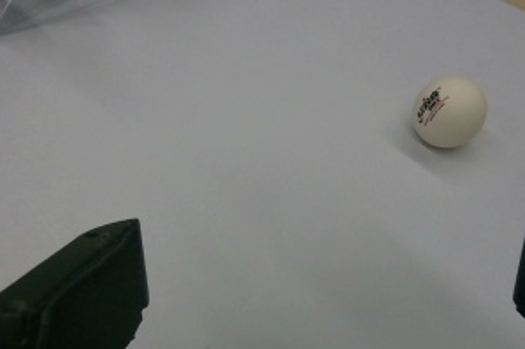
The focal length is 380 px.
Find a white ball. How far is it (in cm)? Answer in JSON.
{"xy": [450, 111], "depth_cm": 20.1}
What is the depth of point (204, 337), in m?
0.159
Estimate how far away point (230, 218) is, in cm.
19.0
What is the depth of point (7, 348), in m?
0.053
